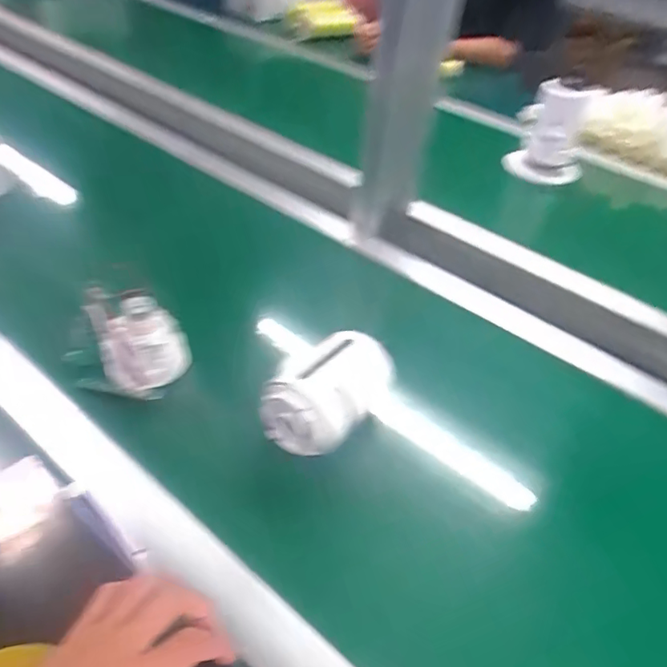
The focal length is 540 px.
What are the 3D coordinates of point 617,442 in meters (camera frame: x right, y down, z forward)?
(0.297, 0.113, 0.561)

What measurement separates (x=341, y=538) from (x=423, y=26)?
498 millimetres

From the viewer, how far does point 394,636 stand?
0.498 metres

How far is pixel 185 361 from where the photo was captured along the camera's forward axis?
53.0cm

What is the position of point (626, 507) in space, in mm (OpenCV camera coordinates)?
(290, 173, 533)

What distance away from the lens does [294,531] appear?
50.3 cm

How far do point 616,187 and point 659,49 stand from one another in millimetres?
1733

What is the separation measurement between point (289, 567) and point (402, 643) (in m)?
0.126

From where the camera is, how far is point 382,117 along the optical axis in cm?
62.1

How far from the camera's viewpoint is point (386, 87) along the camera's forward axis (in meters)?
0.579

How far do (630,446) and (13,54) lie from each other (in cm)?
110.7

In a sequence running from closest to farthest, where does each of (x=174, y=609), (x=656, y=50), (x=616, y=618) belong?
1. (x=174, y=609)
2. (x=616, y=618)
3. (x=656, y=50)

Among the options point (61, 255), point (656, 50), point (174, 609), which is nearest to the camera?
point (174, 609)

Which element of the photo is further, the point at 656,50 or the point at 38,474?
the point at 656,50

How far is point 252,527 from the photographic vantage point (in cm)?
51.9

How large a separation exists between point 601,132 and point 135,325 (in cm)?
94.9

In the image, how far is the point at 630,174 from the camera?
963 mm

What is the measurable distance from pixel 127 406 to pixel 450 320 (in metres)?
0.400

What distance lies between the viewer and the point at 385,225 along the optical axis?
0.792 m

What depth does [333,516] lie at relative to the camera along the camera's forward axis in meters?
0.496

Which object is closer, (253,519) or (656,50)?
(253,519)

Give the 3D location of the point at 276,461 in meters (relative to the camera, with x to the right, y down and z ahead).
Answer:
(-0.056, 0.125, 0.527)
